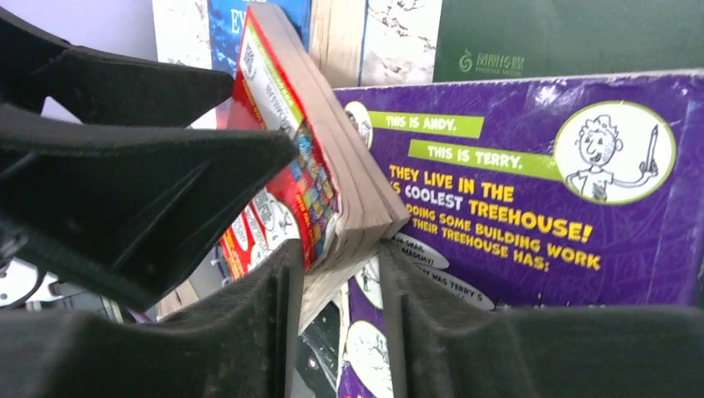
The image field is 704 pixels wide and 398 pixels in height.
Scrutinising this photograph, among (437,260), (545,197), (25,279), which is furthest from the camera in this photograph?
(25,279)

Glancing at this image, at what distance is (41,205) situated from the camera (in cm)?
10.5

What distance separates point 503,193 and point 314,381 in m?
0.289

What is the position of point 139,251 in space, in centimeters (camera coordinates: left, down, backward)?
(7.8, 1.8, -13.1)

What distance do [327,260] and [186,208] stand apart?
5.7 centimetres

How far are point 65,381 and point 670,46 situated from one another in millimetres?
126

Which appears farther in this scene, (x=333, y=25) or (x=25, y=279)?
(x=25, y=279)

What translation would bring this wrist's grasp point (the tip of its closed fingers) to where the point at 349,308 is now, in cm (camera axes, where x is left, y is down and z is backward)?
(-0.3, 3.6, -3.3)

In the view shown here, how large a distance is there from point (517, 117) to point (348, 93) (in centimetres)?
7.0

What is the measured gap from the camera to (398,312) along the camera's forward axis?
0.267ft

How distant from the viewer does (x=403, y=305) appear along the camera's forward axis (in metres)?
0.081

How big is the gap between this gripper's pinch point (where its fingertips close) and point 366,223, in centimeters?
2.7

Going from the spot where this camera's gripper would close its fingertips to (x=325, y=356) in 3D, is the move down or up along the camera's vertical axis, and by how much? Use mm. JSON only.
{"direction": "down", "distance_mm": 112}

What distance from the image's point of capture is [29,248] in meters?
0.100

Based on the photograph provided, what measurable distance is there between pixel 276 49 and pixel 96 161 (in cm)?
8.4

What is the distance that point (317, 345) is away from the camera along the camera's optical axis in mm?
306

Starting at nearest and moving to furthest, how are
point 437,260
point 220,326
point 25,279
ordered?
point 220,326
point 437,260
point 25,279

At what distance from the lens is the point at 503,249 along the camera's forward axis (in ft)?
0.352

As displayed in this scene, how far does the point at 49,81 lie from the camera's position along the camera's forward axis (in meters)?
0.170

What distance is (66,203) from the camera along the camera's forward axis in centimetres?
11.2

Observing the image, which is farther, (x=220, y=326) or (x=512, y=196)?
(x=512, y=196)

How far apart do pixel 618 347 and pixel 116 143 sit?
12.6 cm

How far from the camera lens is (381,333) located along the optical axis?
165 mm

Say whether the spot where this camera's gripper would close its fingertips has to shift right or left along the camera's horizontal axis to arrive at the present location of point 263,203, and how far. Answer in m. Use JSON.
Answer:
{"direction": "left", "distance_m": 0.043}

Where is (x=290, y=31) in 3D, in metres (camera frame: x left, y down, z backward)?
(0.030, -0.079, -0.166)

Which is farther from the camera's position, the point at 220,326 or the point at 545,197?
the point at 545,197

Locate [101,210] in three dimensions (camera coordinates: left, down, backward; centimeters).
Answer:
(8.4, 0.3, -11.9)
